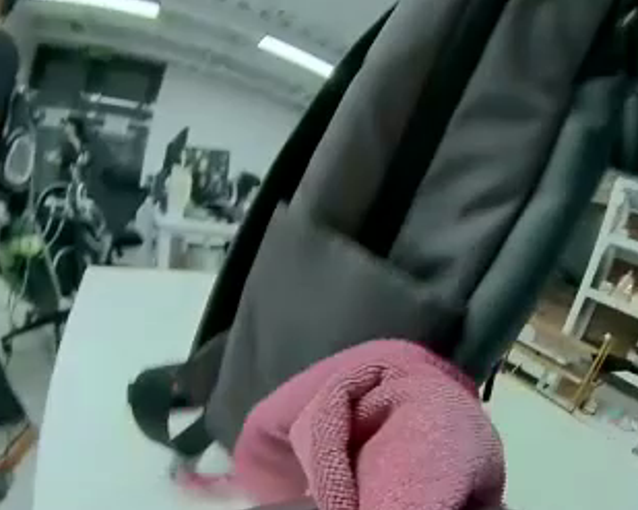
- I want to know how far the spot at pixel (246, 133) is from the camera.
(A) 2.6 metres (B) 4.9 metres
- B
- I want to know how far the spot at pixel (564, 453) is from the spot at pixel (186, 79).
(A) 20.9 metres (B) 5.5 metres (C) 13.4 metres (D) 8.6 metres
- B
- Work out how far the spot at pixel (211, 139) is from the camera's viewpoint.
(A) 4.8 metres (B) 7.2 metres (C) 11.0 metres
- A
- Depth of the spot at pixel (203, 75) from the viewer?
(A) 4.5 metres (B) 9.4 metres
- A
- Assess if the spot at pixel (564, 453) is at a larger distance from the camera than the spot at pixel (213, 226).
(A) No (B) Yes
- A
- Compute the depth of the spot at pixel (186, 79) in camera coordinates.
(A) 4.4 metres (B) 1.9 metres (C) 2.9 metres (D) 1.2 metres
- A
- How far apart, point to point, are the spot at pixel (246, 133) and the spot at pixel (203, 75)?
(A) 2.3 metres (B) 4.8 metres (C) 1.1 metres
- C
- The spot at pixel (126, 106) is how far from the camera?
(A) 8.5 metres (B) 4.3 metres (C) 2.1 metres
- B
